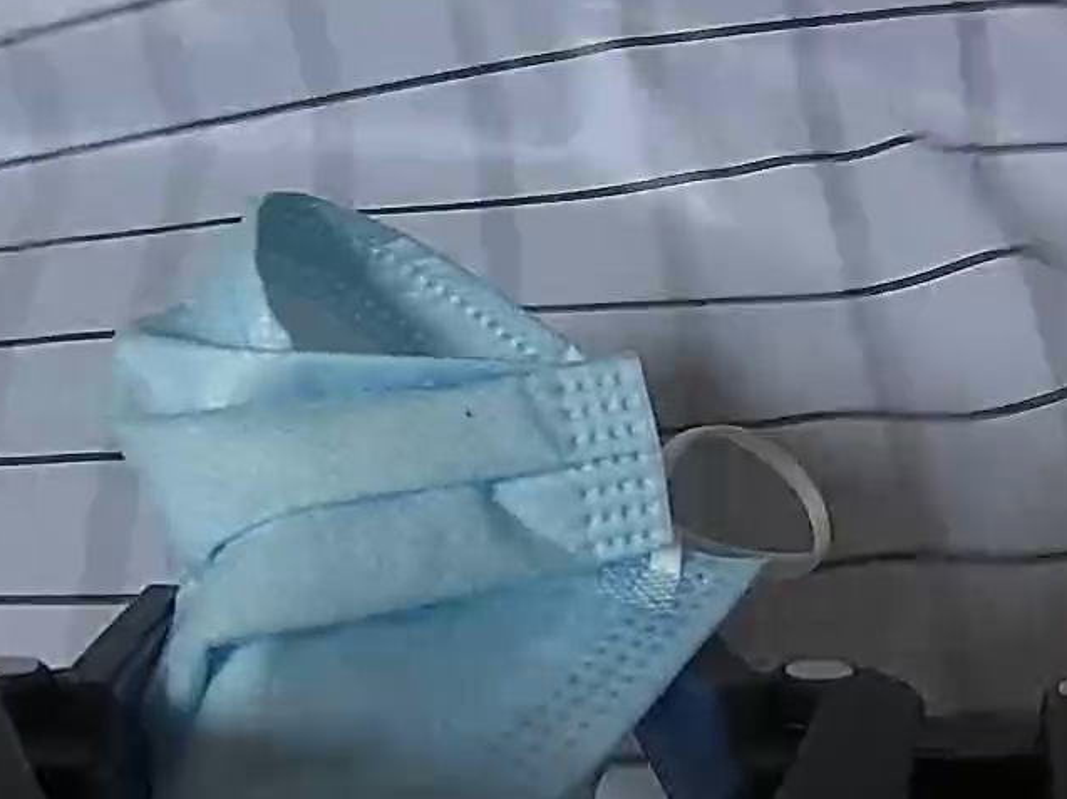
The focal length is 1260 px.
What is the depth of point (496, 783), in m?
0.106
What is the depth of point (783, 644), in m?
0.209
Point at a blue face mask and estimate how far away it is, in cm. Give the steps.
Position in the image: (441, 577)
Edge pixels: (182, 580), (747, 586)
Size in the image = √((747 − 182)² + (586 − 580)²) = 565 px
Physical size ≈ 5.5 cm
Depth = focal length × physical size ÷ size in the image = 1260 × 5.5 ÷ 565 = 12.3 cm
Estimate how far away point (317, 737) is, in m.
0.109
